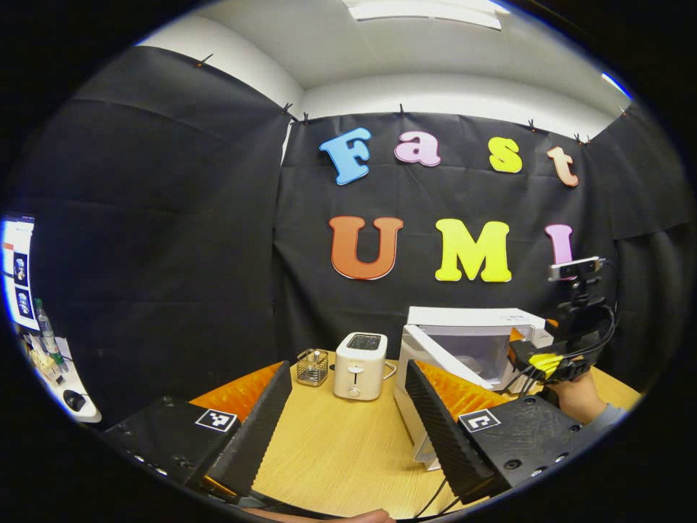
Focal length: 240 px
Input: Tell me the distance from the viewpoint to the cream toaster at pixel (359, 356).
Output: It's roughly 0.498m from the lens.
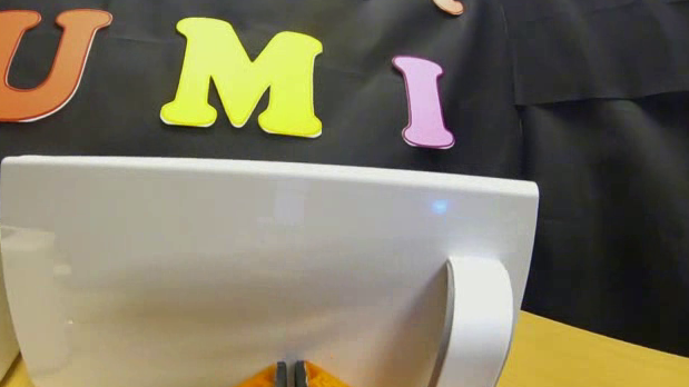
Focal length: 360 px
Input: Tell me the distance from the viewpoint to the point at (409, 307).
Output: It's roughly 0.148m from the lens.
